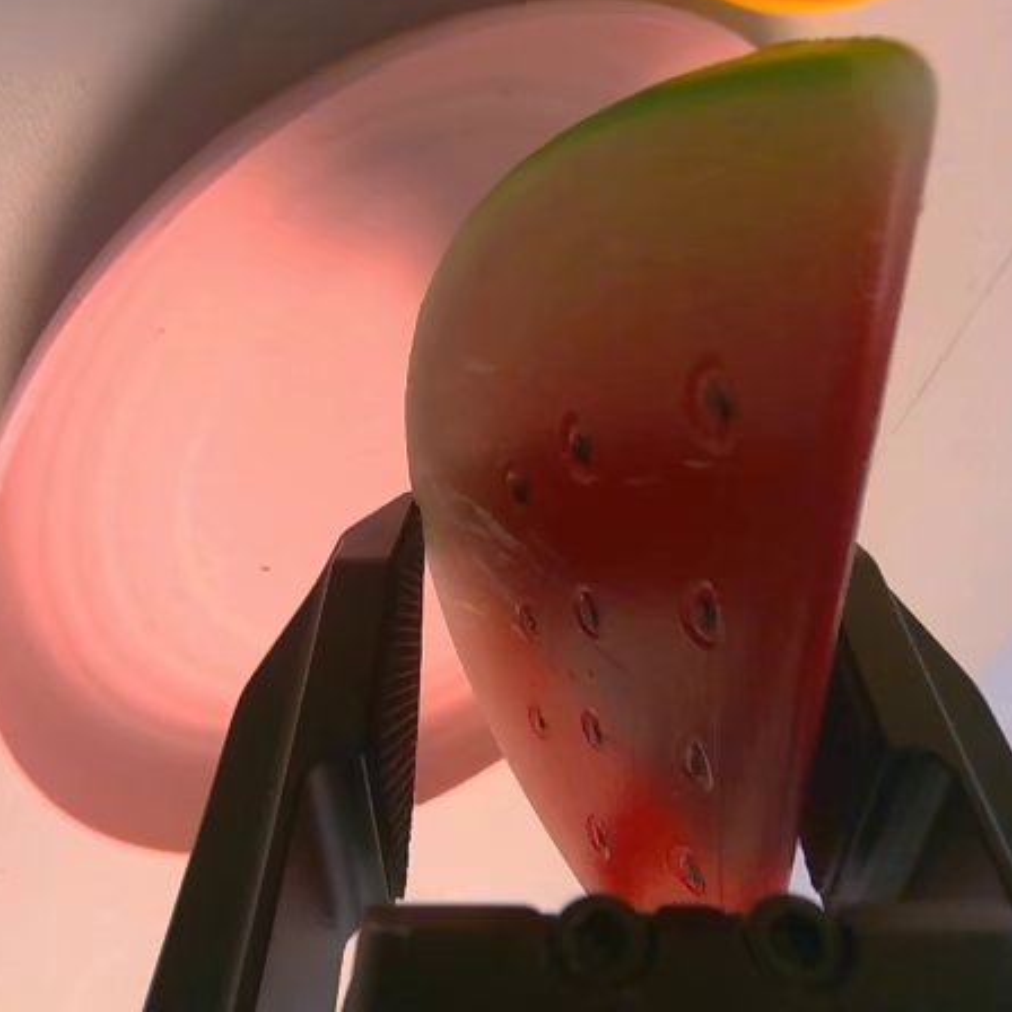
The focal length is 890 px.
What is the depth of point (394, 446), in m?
0.189
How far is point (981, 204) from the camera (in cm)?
25.7
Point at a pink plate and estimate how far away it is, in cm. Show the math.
Position in the image: (202, 423)
Edge pixels: (7, 746), (525, 5)
Apparent size = sqrt((525 - 7)^2 + (746 - 5)^2) = 904 px
Physical size ≈ 15.5 cm
Depth = focal length * physical size / apparent size = 890 * 15.5 / 904 = 15.3 cm
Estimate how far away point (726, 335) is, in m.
0.072
